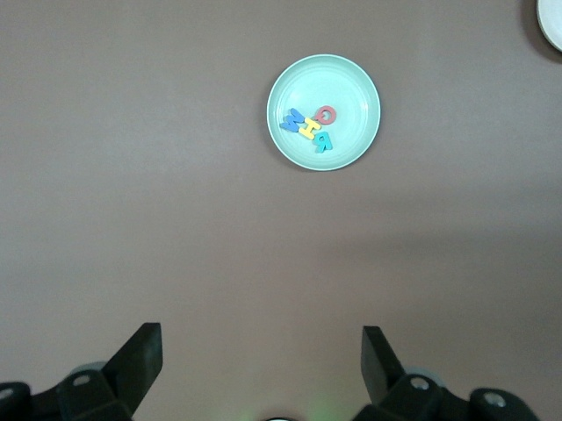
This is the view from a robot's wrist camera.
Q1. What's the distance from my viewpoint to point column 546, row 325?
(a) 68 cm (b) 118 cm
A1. (a) 68 cm

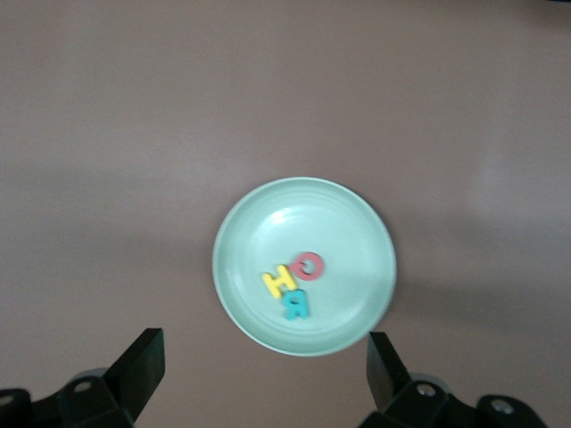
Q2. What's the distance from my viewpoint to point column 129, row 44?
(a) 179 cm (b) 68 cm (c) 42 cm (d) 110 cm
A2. (c) 42 cm

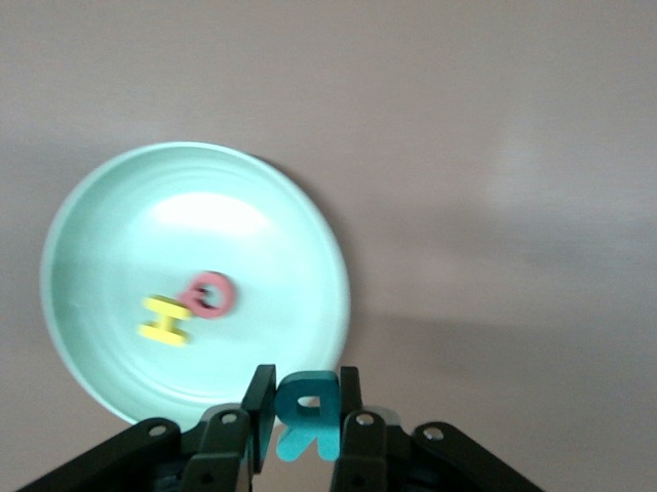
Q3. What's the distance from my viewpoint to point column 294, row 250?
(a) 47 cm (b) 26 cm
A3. (b) 26 cm

